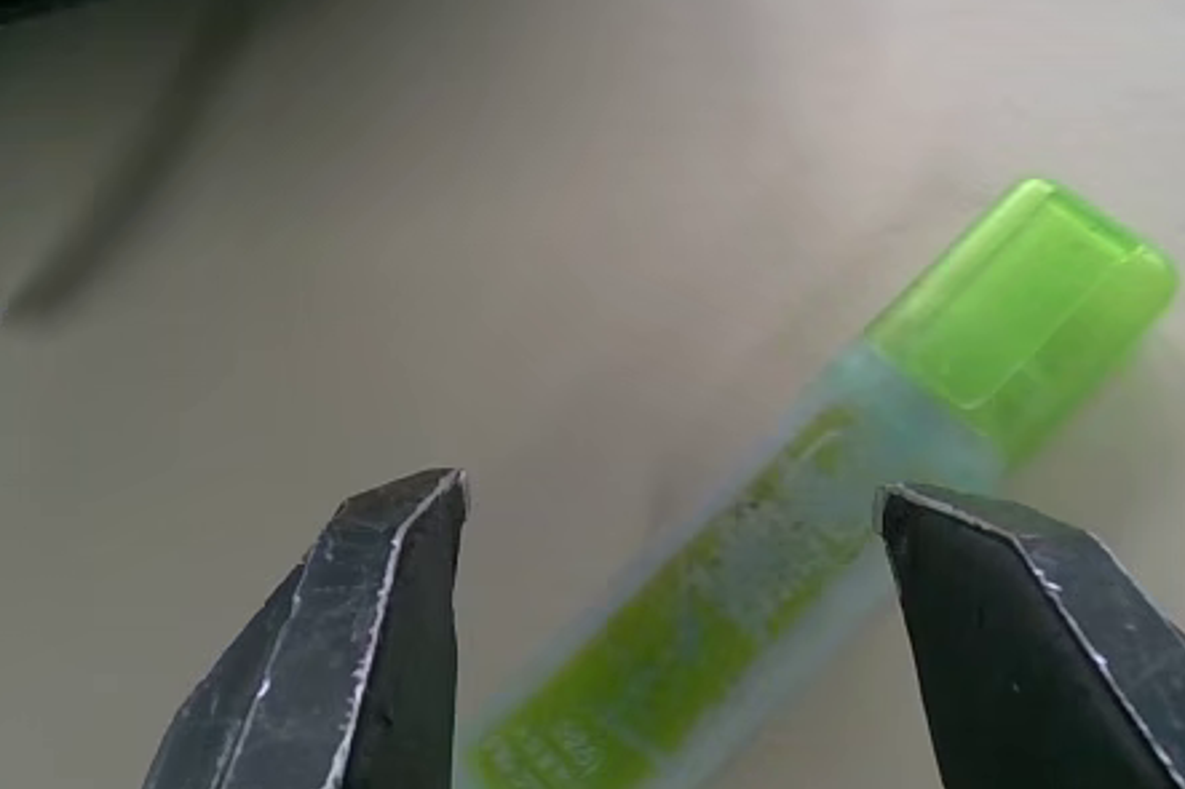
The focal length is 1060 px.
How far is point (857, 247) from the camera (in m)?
0.149
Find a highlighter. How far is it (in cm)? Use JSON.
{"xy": [819, 538], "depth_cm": 12.5}
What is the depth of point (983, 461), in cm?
12.5
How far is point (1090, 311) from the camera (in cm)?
12.7
